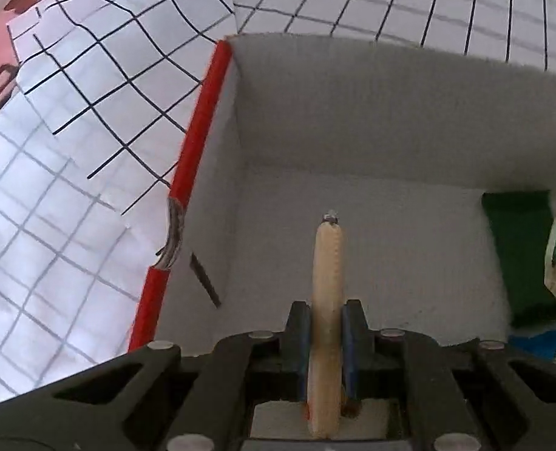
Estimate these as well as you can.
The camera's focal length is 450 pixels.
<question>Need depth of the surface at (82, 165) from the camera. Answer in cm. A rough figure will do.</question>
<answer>31 cm</answer>
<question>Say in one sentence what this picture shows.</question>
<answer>A black gripper is at a thin beige stick over an open, pale-lined box that sits on a white cloth with dark grid lines.</answer>
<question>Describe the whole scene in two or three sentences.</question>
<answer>An open box with a pale grey inside and a red edge on its left sits on white fabric with a black grid pattern. A long, thin beige stick stands out in front of the dark gripper jaws at the bottom of the view. Something dark green and something blue can be partly seen on the right side.</answer>
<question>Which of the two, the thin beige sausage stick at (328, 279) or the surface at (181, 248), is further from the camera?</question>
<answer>The surface at (181, 248)</answer>
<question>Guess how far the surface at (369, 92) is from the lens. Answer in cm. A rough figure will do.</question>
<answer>23 cm</answer>
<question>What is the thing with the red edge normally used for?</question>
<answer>It is normally used for holding or storing things.</answer>
